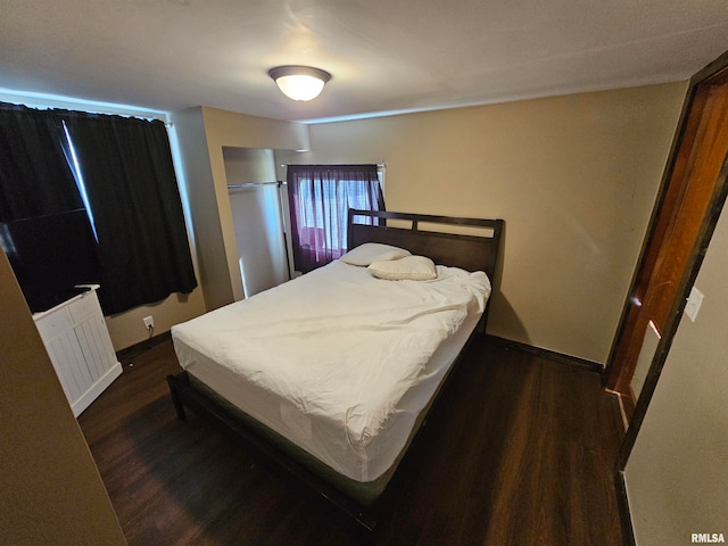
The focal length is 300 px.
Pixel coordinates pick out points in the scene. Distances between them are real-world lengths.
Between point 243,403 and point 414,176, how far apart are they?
2489 mm

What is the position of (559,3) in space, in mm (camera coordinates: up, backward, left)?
(901, -994, -653)

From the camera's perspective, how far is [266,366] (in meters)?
1.51

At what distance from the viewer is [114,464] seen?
1.80 metres

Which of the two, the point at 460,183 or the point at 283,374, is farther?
the point at 460,183

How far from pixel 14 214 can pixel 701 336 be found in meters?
3.94

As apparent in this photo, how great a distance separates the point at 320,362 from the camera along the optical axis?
1.56 meters

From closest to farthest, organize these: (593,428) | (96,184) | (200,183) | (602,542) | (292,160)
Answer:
(602,542), (593,428), (96,184), (200,183), (292,160)

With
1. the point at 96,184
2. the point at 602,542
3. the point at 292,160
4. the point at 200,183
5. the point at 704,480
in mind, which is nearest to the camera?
the point at 704,480

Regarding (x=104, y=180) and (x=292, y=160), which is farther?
(x=292, y=160)

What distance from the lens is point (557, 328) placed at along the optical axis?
2.67 meters

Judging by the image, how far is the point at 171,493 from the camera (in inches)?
64.4

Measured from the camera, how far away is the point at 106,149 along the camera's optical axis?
248cm

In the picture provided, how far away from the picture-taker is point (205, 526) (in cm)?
148

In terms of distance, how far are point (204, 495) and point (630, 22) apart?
290 cm

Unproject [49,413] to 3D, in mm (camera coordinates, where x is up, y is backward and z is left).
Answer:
(-283, -598, 634)

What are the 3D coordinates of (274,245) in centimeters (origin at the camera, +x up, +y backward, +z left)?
(39, -417, 125)

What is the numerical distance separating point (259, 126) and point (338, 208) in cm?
118

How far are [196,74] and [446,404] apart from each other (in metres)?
2.66

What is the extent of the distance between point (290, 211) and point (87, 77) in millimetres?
2333

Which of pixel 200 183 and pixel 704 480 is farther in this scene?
pixel 200 183

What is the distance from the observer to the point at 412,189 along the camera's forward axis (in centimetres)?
307

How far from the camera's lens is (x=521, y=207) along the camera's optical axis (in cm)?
258
